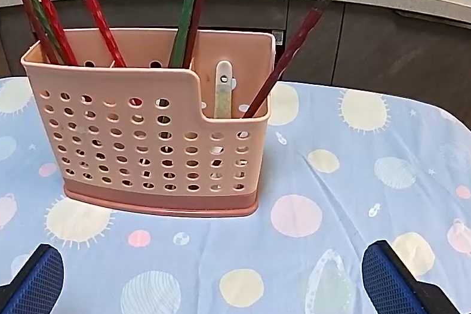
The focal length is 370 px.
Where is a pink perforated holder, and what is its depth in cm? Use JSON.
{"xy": [132, 138], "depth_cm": 27.1}
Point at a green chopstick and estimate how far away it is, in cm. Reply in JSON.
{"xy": [179, 46], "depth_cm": 27.0}
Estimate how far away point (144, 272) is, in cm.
27.8
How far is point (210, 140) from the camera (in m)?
0.27
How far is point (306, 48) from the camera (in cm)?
77.3
